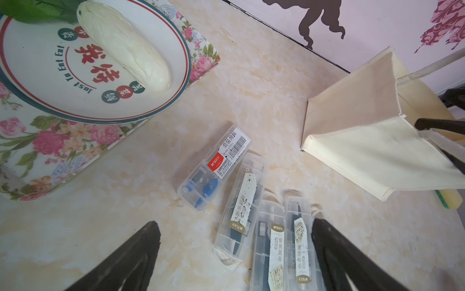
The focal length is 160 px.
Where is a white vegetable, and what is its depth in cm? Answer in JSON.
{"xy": [123, 45], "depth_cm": 18.3}
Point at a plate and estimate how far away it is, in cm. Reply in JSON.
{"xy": [50, 76], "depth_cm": 18.1}
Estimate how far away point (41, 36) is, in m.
0.19
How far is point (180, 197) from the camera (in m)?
0.20
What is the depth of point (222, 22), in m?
0.34
